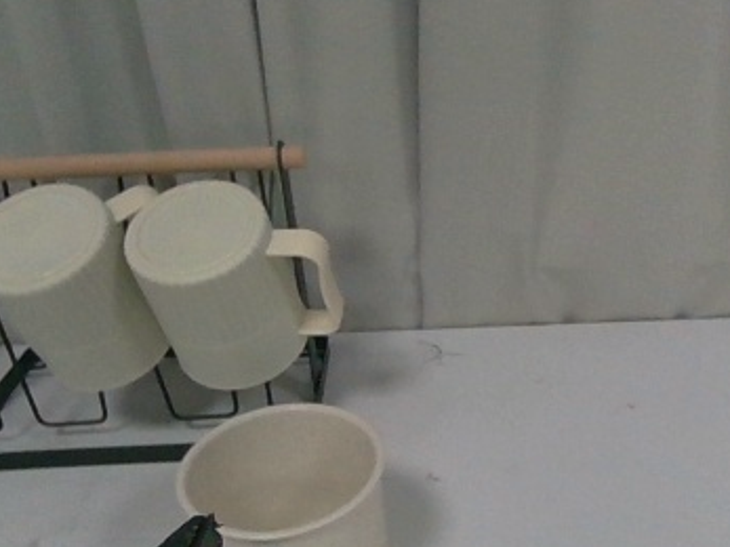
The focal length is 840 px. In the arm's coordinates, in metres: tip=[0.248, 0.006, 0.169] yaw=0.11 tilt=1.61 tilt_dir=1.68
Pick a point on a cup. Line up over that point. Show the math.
Cup: at (282, 474)
Going straight down, the gripper lands: below the picture
Error right in the picture ~ -0.107 m
Error up in the picture ~ 0.276 m
Picture right, in the arm's axes = (cos(yaw), sin(yaw)) = (cos(0.11), sin(0.11)) = (0.994, 0.110)
Picture up, in the arm's axes = (-sin(yaw), cos(yaw)) = (-0.110, 0.994)
Move = error right * picture right + error up * picture up = -0.107 * (0.994, 0.110) + 0.276 * (-0.110, 0.994) = (-0.137, 0.263) m
New position = tip + move = (0.248, 0.006) + (-0.137, 0.263) = (0.111, 0.269) m
Length of the move = sqrt((-0.137)**2 + 0.263**2) = 0.297 m
Lined up already (within 0.02 m)? 0.297 >= 0.02, so no
